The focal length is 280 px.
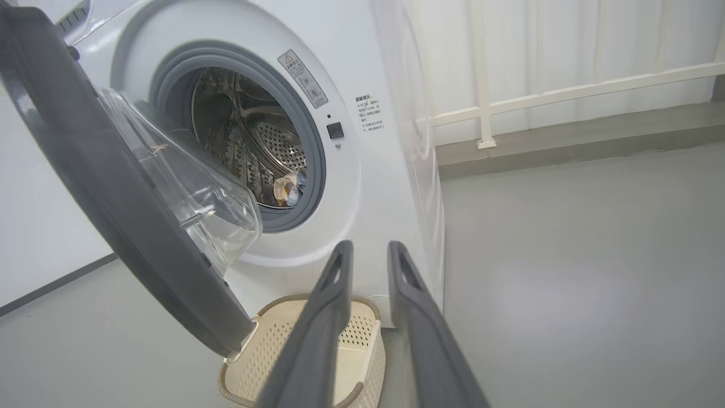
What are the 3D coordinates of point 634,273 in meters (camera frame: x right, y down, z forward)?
(0.620, 0.109, 0.601)

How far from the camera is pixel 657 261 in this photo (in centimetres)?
60.7

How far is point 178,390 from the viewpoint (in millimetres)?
684

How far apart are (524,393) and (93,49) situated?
92.9 cm

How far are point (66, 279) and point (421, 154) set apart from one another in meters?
2.092

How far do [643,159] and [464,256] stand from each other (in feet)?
2.659

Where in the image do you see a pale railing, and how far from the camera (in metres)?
(566, 93), 1.088 metres

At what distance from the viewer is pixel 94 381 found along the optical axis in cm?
79.1

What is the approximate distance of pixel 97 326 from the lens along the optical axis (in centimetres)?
104.8

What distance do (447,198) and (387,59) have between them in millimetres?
827

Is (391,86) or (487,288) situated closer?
(391,86)

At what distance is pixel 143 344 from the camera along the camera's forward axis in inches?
34.55

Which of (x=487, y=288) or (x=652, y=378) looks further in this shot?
(x=487, y=288)

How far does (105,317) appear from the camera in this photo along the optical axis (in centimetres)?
108.4

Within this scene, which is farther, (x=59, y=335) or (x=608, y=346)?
(x=59, y=335)

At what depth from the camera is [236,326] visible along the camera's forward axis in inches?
11.22

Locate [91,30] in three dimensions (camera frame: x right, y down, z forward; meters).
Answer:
(-0.427, -0.311, 0.422)

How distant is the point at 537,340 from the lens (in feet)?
1.787
